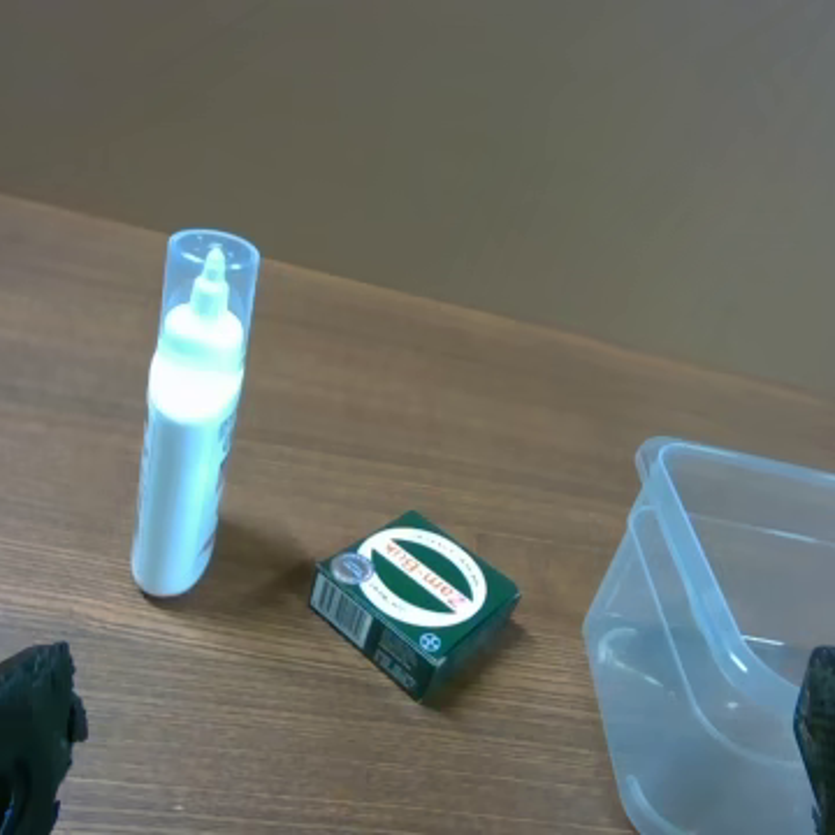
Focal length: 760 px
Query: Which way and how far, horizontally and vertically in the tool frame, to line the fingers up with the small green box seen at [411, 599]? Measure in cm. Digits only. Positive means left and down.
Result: [+1.2, +12.2]
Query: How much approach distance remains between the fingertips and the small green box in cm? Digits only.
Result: 16.5
